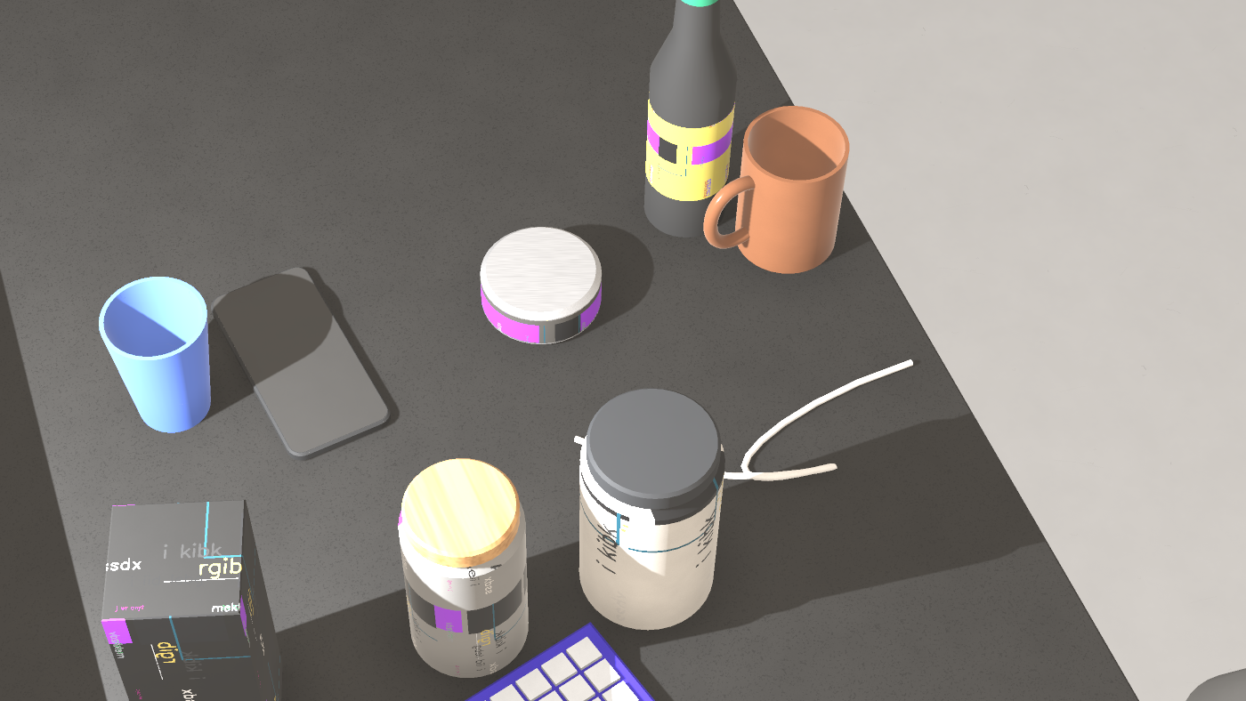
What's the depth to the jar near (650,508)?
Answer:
1.21 metres
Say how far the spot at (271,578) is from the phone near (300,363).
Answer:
0.17 metres
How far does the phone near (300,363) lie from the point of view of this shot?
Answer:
1.43 metres
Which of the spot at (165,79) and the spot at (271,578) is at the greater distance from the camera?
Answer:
the spot at (165,79)
